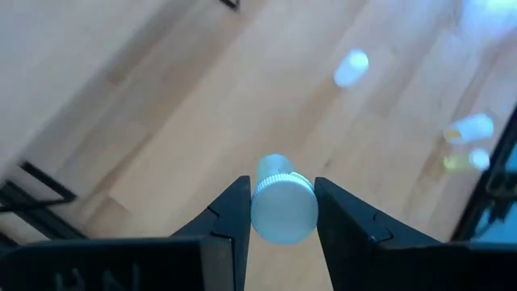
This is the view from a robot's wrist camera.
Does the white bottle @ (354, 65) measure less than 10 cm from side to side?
yep
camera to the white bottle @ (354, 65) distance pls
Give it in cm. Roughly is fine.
Its depth is about 38 cm.
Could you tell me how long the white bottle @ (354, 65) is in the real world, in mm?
Estimated 65 mm.
